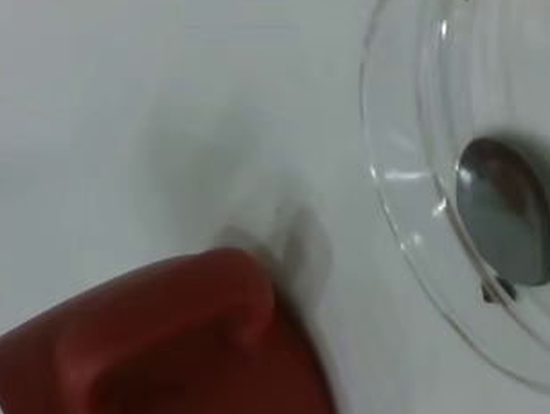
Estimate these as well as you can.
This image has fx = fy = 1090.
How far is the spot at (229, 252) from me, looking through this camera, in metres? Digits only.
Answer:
0.285
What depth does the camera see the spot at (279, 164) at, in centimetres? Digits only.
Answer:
29.7
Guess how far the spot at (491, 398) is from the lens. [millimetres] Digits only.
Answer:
242
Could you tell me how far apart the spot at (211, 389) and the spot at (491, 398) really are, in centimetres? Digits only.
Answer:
8.5
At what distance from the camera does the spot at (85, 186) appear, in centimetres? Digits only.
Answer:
47.6
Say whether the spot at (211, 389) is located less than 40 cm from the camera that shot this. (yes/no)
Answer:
yes
